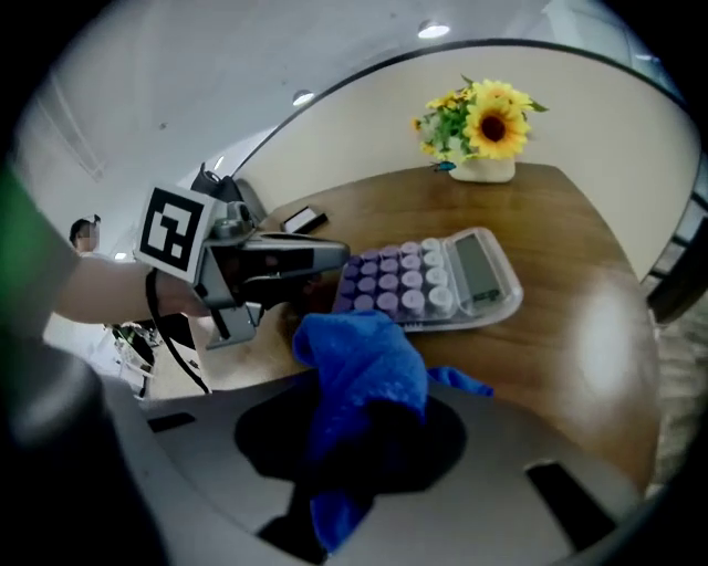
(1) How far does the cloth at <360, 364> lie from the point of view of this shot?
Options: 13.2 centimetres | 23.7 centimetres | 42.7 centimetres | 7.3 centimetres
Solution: 7.3 centimetres
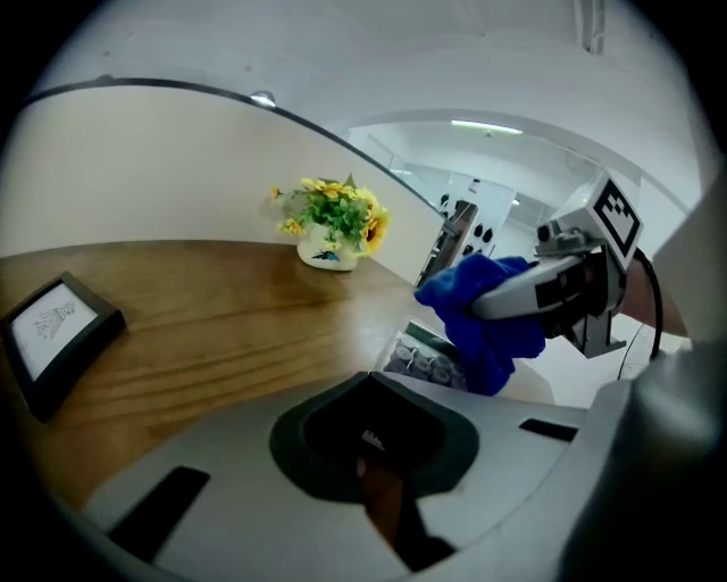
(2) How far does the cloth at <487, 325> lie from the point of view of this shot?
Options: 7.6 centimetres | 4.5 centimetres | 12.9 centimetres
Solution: 12.9 centimetres
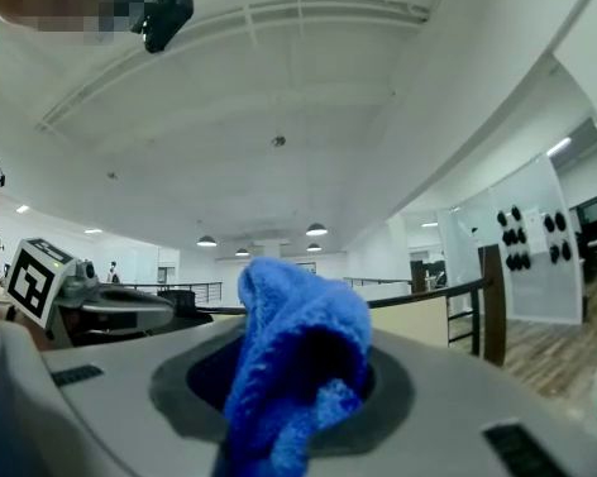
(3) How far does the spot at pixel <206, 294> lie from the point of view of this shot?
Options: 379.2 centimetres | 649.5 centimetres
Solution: 649.5 centimetres
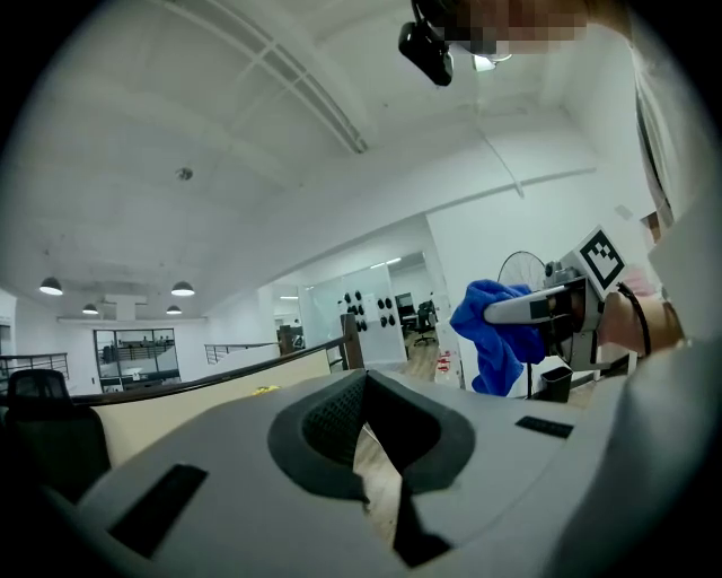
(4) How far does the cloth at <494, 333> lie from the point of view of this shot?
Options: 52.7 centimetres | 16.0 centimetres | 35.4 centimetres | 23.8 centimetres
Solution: 16.0 centimetres
